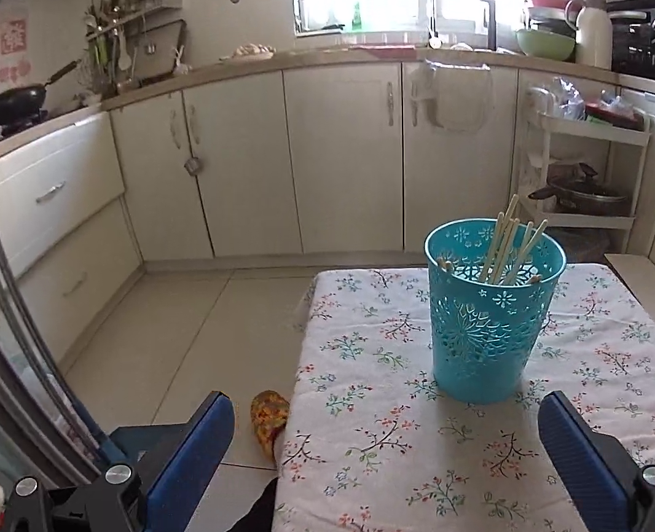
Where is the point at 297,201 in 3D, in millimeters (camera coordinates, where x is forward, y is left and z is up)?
(1299, 106, 222)

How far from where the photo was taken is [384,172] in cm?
119.4

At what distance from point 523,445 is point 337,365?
221 millimetres

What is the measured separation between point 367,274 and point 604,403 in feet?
1.242

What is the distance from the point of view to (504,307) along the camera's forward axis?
272mm

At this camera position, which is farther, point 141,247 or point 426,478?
point 141,247

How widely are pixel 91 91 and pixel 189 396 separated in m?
1.549

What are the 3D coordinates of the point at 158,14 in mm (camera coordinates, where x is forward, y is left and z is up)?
(1380, 852, 1193)

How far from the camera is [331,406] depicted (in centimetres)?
36.9

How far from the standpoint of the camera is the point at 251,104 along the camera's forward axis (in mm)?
1137

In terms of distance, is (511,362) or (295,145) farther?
(295,145)

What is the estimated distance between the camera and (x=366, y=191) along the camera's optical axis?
1.240 meters

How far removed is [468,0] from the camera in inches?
51.63

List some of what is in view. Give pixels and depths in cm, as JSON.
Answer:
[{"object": "teal basket", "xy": [488, 329], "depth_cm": 28.9}, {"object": "bench", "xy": [448, 509], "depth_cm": 25.2}, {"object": "patterned slipper", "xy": [269, 421], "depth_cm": 75.3}]

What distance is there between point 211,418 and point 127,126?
144.5cm

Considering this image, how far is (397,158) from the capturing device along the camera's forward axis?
3.810 ft

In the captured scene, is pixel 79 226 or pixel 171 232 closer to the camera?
pixel 79 226

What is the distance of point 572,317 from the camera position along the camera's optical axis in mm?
430
